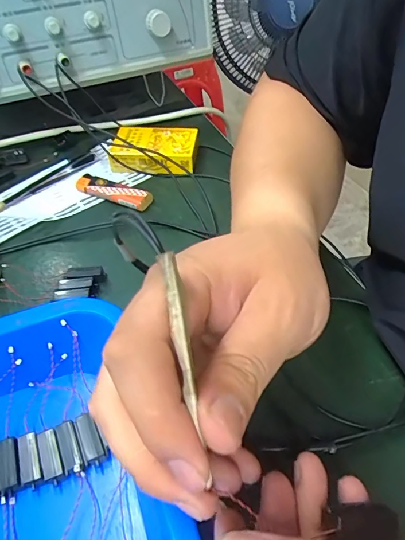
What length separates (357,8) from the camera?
10.68 inches

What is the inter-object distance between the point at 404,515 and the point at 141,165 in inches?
14.14

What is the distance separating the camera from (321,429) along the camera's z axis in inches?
9.24

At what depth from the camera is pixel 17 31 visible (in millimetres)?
366

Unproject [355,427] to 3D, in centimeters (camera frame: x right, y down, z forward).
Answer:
(9.1, 9.3, 23.3)

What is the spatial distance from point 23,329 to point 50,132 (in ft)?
0.988

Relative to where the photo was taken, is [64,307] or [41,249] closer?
[64,307]

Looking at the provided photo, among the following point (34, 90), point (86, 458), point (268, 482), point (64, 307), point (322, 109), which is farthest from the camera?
point (34, 90)

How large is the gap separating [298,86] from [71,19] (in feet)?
0.758

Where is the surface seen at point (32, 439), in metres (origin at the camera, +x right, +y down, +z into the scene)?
(-0.096, 0.096, 0.222)

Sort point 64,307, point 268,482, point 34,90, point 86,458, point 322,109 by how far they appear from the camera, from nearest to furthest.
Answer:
point 268,482 < point 86,458 < point 64,307 < point 322,109 < point 34,90

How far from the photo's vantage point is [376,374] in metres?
0.258

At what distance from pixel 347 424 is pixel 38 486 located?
0.180m

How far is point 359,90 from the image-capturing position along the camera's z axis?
30.2 centimetres

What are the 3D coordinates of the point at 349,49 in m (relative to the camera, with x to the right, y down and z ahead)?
(0.107, -0.162, 0.288)

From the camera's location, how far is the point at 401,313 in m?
0.246

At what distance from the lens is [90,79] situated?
1.384 ft

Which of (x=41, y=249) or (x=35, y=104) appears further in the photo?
(x=35, y=104)

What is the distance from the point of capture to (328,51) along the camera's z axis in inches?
12.05

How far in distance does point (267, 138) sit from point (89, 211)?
0.592 feet

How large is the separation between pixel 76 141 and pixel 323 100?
287 millimetres

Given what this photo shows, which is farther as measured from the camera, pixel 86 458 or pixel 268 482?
pixel 86 458

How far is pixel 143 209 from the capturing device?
376 millimetres
